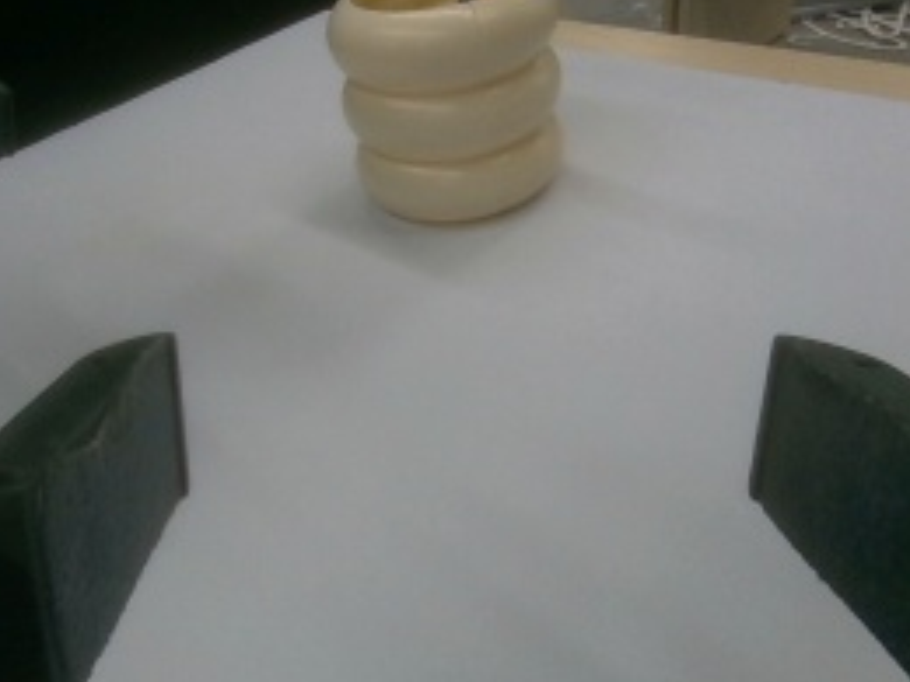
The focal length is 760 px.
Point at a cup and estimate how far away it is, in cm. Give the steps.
Pixel: (453, 85)
Opposite edges: (349, 93), (559, 87)
Apparent size = sqrt((559 - 349)^2 + (93 - 87)^2) = 210 px
Actual size ≈ 9.2 cm
Distance from the camera = focal length * actual size / apparent size = 760 * 9.2 / 210 = 33.3 cm
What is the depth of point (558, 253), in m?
0.33
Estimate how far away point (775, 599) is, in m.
0.19
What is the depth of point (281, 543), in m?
0.23
